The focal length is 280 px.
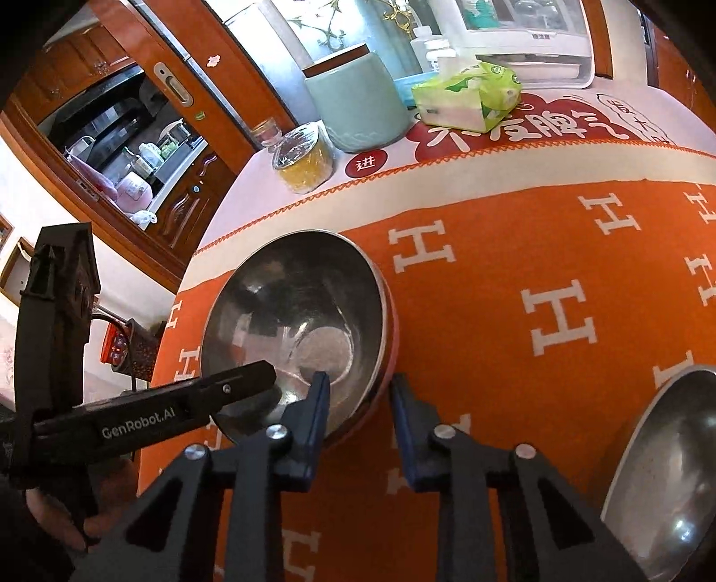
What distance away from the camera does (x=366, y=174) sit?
286 mm

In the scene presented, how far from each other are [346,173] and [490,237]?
20.1 cm

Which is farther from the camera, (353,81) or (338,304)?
(353,81)

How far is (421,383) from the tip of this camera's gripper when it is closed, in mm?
46

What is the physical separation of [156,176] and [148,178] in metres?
0.048

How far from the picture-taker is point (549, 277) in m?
0.149

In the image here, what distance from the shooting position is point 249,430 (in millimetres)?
127

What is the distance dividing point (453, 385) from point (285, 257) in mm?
129

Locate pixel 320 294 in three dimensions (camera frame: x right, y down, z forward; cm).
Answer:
(-2.5, -0.9, 17.2)

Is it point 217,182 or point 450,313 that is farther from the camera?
point 217,182

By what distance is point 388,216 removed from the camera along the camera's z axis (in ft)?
0.770

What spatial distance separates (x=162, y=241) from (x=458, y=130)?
122.1 cm

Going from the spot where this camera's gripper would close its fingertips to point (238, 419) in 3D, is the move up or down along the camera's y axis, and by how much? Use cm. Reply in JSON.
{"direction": "down", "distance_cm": 2.5}

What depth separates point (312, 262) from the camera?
0.164 metres

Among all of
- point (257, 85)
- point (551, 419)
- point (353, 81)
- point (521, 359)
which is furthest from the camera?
point (257, 85)

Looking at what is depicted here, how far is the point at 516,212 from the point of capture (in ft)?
0.598

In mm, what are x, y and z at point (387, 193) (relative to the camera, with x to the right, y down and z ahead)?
(28, -113, 252)

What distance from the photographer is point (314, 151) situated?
285 mm

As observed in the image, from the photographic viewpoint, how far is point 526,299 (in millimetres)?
150

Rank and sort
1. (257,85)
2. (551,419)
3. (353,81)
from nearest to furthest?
(551,419) < (353,81) < (257,85)

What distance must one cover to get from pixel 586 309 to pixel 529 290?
0.141 feet

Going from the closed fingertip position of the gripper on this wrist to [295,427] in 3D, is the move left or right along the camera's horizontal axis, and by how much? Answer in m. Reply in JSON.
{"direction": "left", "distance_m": 0.022}

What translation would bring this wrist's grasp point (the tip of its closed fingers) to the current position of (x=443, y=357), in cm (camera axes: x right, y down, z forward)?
(5.0, -0.7, 2.8)

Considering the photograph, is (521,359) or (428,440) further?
(521,359)

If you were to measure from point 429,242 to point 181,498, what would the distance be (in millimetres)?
210

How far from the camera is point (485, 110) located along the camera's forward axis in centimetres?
22.1

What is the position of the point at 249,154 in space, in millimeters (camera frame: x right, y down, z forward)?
(-281, -393, 577)
